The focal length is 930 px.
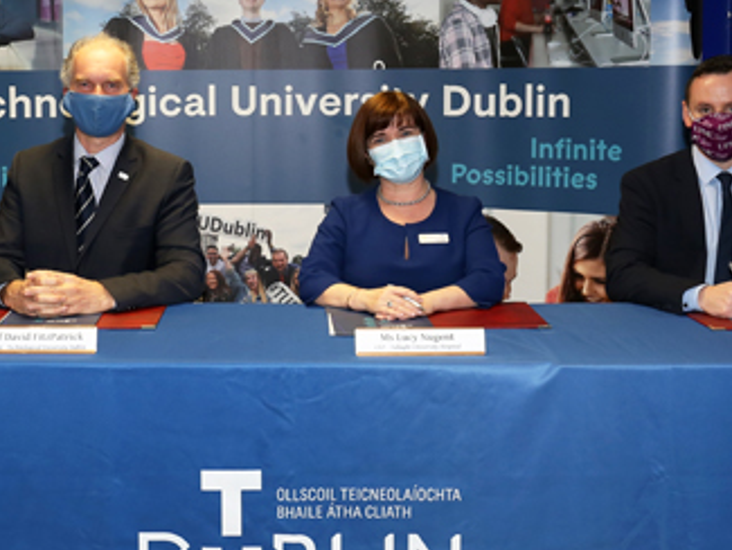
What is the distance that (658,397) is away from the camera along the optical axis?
1.54 meters

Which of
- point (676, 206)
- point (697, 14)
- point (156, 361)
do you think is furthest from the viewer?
point (697, 14)

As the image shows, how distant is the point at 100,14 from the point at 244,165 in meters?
0.81

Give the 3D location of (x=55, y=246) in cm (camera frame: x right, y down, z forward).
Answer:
(-77, -7, 225)

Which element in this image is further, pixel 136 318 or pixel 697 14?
pixel 697 14

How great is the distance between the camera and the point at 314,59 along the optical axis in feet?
12.0

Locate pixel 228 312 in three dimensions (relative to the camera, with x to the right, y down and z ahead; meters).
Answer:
(-0.28, 0.08, 1.88)

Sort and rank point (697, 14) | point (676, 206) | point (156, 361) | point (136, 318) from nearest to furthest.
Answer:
1. point (156, 361)
2. point (136, 318)
3. point (676, 206)
4. point (697, 14)

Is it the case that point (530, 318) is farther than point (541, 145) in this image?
No

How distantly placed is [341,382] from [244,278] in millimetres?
2267

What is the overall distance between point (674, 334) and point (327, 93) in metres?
2.22

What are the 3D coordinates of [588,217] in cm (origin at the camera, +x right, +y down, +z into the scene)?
(85, -22, 368)

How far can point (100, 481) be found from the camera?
1.49 meters

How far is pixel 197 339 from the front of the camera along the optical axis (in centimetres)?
163

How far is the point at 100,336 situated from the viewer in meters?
1.62

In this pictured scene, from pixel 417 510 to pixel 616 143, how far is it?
7.92 ft

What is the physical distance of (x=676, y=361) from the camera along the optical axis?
1547 mm

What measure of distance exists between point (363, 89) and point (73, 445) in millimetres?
2444

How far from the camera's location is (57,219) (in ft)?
7.35

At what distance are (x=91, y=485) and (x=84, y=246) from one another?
0.89m

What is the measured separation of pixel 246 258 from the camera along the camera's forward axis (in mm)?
3729

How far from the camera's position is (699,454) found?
155cm

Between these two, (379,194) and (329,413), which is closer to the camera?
(329,413)
